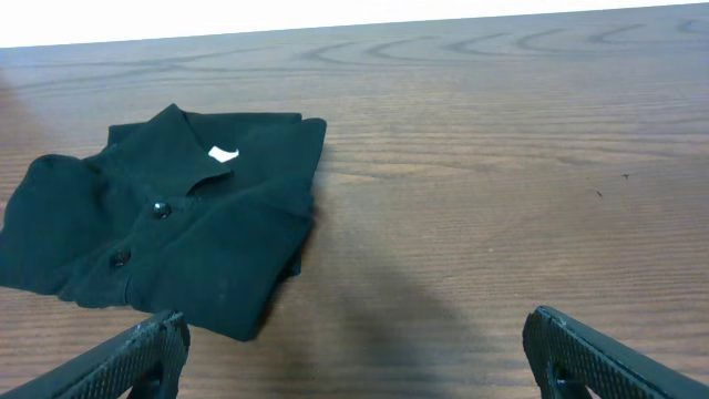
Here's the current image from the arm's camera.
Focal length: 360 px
Query: What is the distance between the camera and the black shirt at column 166, row 232 (centimeters)?
Result: The distance between the lens and the black shirt at column 166, row 232 is 22 centimeters.
Query: gripper has to go right for the black shirt at column 166, row 232?
Result: no
